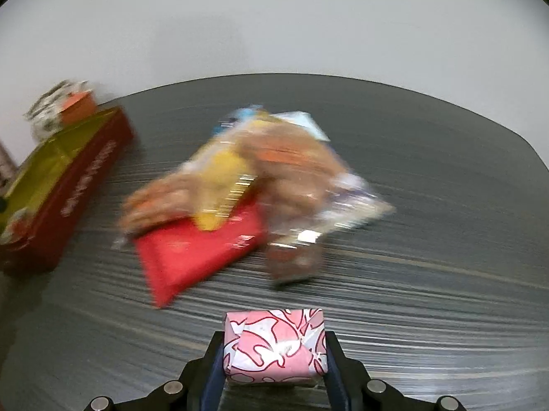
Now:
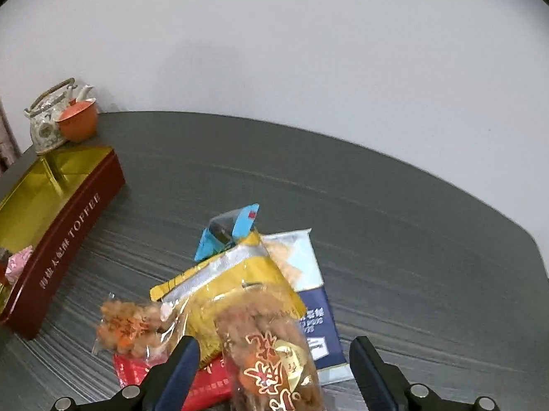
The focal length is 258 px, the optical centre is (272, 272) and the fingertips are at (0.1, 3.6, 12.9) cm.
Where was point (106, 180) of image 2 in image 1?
[116, 132]
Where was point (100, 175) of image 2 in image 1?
[110, 127]
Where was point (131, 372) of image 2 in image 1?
[156, 253]
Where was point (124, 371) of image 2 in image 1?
[150, 256]
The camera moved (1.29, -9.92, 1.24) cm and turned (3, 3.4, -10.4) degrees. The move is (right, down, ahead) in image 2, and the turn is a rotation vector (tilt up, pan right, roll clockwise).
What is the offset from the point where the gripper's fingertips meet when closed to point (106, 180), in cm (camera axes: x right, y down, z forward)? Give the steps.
In image 1: (116, 132)
Lens distortion: too large to triangulate
Depth by eye ≈ 23.6 cm
Right of the camera ≈ -19.1 cm
Down from the camera ≈ -10.6 cm
Offset = (right, down, depth) - fingertips = (-19.1, -10.6, 23.6) - (0.1, 3.6, 12.9) = (-19.2, -14.2, 10.7) cm
Between the fingers? no
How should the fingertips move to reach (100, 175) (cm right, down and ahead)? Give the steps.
In image 1: (110, 127)
Lens distortion: too large to triangulate
Depth by eye ≈ 22.3 cm
Right of the camera ≈ -19.1 cm
Down from the camera ≈ -10.9 cm
Offset = (right, down, depth) - fingertips = (-19.1, -10.9, 22.3) - (0.1, 3.6, 12.9) = (-19.2, -14.5, 9.4) cm
Between the fingers? no
